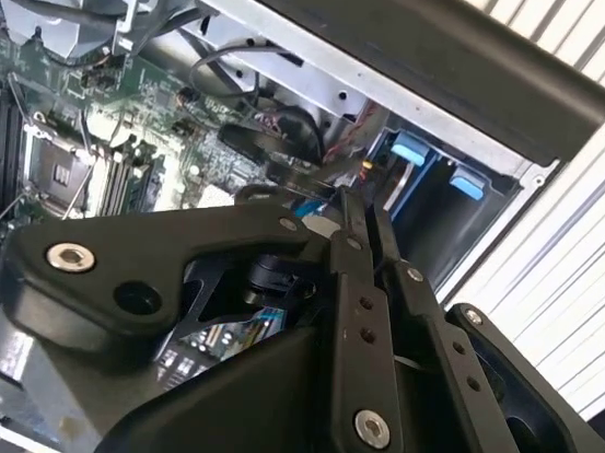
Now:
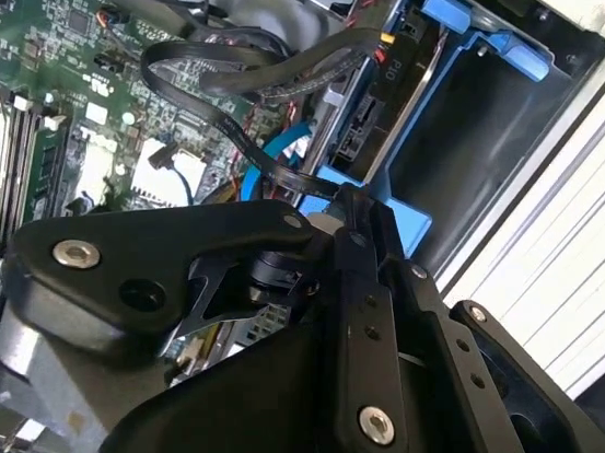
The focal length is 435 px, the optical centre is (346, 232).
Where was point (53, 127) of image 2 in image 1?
[139, 175]
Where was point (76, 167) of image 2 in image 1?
[153, 202]
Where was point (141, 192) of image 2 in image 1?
hidden
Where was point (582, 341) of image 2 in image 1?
[579, 379]
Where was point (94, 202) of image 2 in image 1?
hidden
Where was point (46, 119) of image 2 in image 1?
[134, 169]
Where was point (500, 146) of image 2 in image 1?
[465, 231]
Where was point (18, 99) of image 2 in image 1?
[116, 153]
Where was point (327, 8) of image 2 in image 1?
[340, 116]
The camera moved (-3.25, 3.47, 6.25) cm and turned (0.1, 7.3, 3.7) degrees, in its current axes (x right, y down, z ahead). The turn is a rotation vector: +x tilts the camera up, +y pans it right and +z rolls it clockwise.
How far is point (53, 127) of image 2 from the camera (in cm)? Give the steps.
In image 1: (139, 175)
Lens distortion: small
Without the rotation = (139, 175) rotated by (-0.1, -7.3, -3.7) degrees = (63, 188)
Parallax in y = 188 - 127 = 61 px
Pixels from centre = 188 - 232 = -44 px
Depth = (focal length × move down - pixels from centre × move ahead) / parallax = (435 × 3.47 - (-44) × 6.25) / 61 = (1509.45 - (-275)) / 61 = 1784.45 / 61 = 29.3 cm
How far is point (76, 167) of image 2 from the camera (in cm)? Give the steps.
In image 1: (153, 202)
Lens distortion: small
Without the rotation = (153, 202) rotated by (-0.1, -7.3, -3.7) degrees = (81, 216)
Parallax in y = 216 - 167 = 49 px
Pixels from centre = 216 - 232 = -16 px
Depth = (focal length × move down - pixels from centre × move ahead) / parallax = (435 × 3.47 - (-16) × 6.25) / 49 = (1509.45 - (-100)) / 49 = 1609.45 / 49 = 32.8 cm
